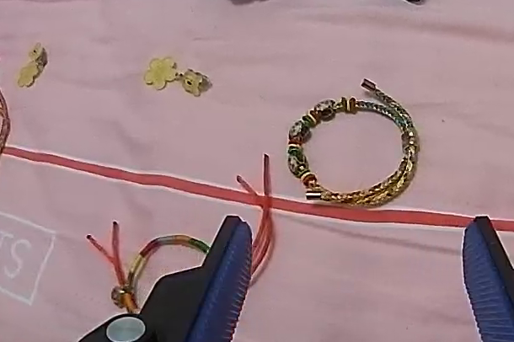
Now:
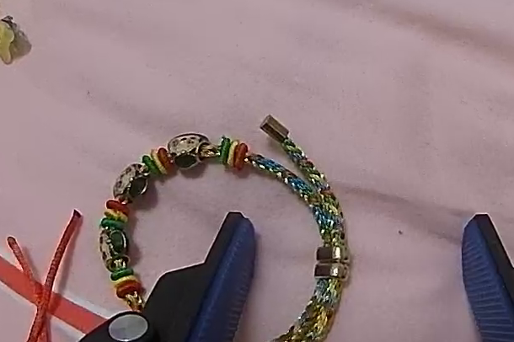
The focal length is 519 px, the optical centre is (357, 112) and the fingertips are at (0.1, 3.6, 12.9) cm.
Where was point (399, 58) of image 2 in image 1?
[427, 46]
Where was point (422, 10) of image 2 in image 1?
[433, 20]
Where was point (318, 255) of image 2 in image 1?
[402, 137]
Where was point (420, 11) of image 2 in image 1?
[432, 21]
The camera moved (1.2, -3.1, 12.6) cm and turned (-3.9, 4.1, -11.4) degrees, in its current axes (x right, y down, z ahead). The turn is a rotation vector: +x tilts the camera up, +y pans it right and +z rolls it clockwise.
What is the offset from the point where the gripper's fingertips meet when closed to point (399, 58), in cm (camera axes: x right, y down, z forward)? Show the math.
Same point in image 1: (427, 46)
Lens distortion: too large to triangulate
Estimated depth ≈ 13.6 cm
Right of the camera = (x - centre x) * depth / focal length = (399 - 357) * 13.6 / 519 = 1.1 cm
Down from the camera = (y - centre y) * depth / focal length = (58 - 112) * 13.6 / 519 = -1.4 cm
From the fingertips = (right, down, depth) - fingertips = (1.1, -1.4, 13.6) - (0.1, 3.6, 12.9) = (1.0, -5.0, 0.7) cm
Would closing now pinch that exact spot? no
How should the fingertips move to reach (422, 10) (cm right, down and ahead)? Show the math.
Same point in image 1: (433, 20)
Lens distortion: small
Without the rotation = (433, 20) rotated by (3.9, -4.1, 11.4) degrees = (417, -2)
Parallax in y = -2 - 10 = -12 px
Pixels from centre = -2 - 112 = -114 px
Depth = (focal length * move down - pixels from centre * move ahead) / parallax = (519 * (-3.1) - (-114) * 12.6) / (-12) = (-1608.9 - (-1436.4)) / (-12) = -172.5 / (-12) = 14.4 cm
Right of the camera = (x - centre x) * depth / focal length = (422 - 357) * 14.4 / 519 = 1.8 cm
Down from the camera = (y - centre y) * depth / focal length = (10 - 112) * 14.4 / 519 = -2.8 cm
From the fingertips = (right, down, depth) - fingertips = (1.8, -2.8, 14.4) - (0.1, 3.6, 12.9) = (1.7, -6.4, 1.5) cm
Would closing now pinch that exact spot? no
